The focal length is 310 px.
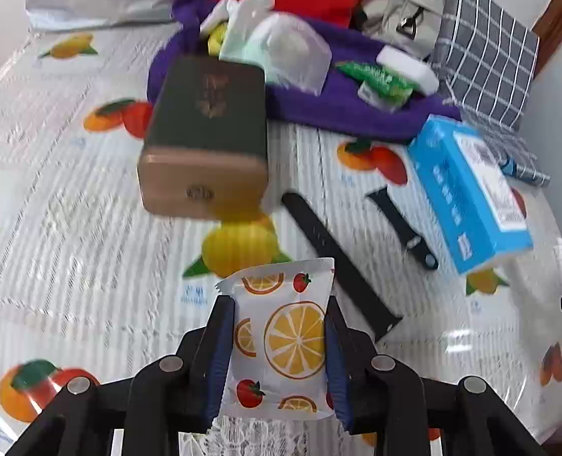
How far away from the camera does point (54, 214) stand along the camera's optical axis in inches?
7.41

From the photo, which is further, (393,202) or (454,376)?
(393,202)

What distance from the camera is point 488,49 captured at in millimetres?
363

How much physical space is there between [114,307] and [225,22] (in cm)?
32.9

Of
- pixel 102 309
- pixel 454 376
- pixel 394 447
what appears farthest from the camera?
pixel 454 376

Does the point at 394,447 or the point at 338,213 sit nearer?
the point at 394,447

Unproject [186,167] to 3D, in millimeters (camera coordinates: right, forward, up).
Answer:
(-55, 172, 35)

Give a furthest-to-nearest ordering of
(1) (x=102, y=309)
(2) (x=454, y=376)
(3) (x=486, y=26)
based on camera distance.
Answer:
1. (3) (x=486, y=26)
2. (2) (x=454, y=376)
3. (1) (x=102, y=309)

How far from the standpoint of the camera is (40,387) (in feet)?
0.428

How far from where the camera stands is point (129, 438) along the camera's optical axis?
0.155 ft

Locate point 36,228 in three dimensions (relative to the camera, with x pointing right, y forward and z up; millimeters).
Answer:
(-181, 178, -1)

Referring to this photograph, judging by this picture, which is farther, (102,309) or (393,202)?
(393,202)

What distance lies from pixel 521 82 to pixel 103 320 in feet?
2.303

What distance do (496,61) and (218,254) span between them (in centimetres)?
54.2

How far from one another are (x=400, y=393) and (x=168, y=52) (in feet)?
1.004

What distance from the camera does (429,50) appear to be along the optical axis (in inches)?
16.12

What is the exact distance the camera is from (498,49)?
367mm

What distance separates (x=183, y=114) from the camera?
184 mm

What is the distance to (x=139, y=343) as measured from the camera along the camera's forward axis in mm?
167

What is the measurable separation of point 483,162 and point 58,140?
0.414 m

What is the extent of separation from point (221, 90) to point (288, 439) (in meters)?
0.238

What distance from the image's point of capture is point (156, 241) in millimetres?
203

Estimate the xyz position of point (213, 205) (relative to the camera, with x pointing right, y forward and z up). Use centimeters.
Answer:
(-4.6, 20.6, 1.5)
